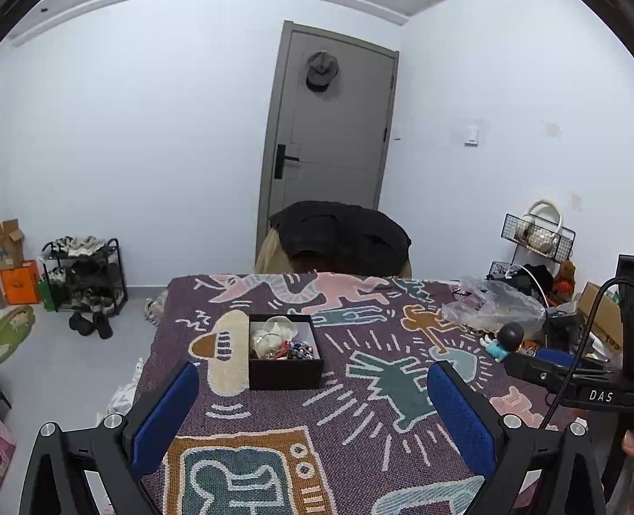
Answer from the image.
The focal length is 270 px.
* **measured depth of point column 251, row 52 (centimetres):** 138
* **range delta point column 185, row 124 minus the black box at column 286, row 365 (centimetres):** 111
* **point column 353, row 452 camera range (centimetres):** 27
